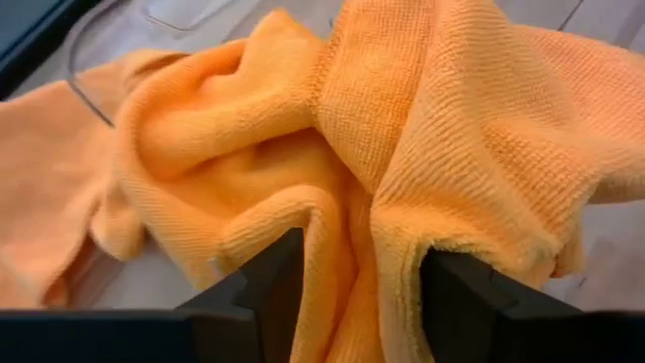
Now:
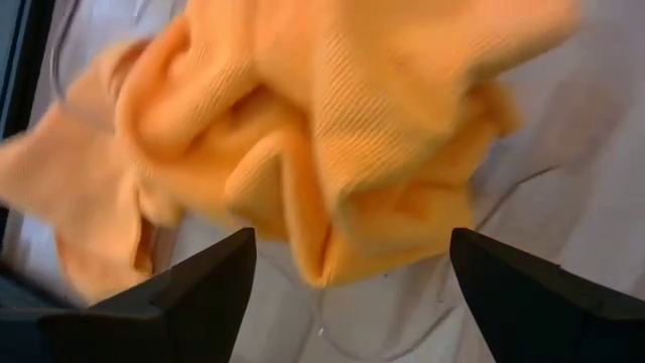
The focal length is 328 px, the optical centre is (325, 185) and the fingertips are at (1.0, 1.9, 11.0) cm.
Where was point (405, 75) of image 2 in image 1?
[506, 164]
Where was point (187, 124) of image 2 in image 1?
[202, 144]
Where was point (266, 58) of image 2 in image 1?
[330, 102]
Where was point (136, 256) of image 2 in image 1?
[53, 283]
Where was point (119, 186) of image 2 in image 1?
[83, 188]
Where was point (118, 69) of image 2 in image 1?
[142, 71]
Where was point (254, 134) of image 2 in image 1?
[278, 179]
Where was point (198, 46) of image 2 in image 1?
[248, 70]
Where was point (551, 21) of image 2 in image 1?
out of view
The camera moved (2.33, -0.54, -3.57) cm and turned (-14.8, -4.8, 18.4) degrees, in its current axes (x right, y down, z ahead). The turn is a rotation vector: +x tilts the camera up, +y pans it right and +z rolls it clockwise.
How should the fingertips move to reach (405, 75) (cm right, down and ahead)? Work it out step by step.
Same point in image 1: (506, 164)
Lens distortion: small
Corrected for the turn = (506, 164) rotated by (14.8, 4.8, -18.4) degrees = (527, 3)
Shift in x = 527 − 405 = 122 px
Pixels from centre = 527 − 325 = 202 px
Depth = (focal length × move right − pixels from centre × move ahead) / shift = (328 × 2.33 − 202 × (-3.57)) / 122 = (764.24 − (-721.14)) / 122 = 1485.38 / 122 = 12.2 cm
Right of the camera = (x − centre x) × depth / focal length = (405 − 325) × 12.2 / 328 = 3.0 cm
Down from the camera = (y − centre y) × depth / focal length = (75 − 185) × 12.2 / 328 = -4.1 cm
Offset = (right, down, depth) − fingertips = (3.0, -4.1, 12.2) − (1.0, 1.9, 11.0) = (2.0, -6.0, 1.2) cm
Is that point where the fingertips would close? no
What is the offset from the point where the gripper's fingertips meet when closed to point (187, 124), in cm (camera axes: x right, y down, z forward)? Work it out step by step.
Same point in image 1: (202, 144)
Lens distortion: small
Corrected for the turn = (202, 144) rotated by (14.8, 4.8, -18.4) degrees = (206, 96)
Shift in y = 96 − 124 = -28 px
Pixels from centre = 96 − 185 = -89 px
Depth = (focal length × move down − pixels from centre × move ahead) / shift = (328 × (-0.54) − (-89) × (-3.57)) / (-28) = (-177.12 − 317.73) / (-28) = -494.85 / (-28) = 17.7 cm
Right of the camera = (x − centre x) × depth / focal length = (187 − 325) × 17.7 / 328 = -7.4 cm
Down from the camera = (y − centre y) × depth / focal length = (124 − 185) × 17.7 / 328 = -3.3 cm
Offset = (right, down, depth) − fingertips = (-7.4, -3.3, 17.7) − (1.0, 1.9, 11.0) = (-8.4, -5.2, 6.7) cm
Is that point where the fingertips would close? no
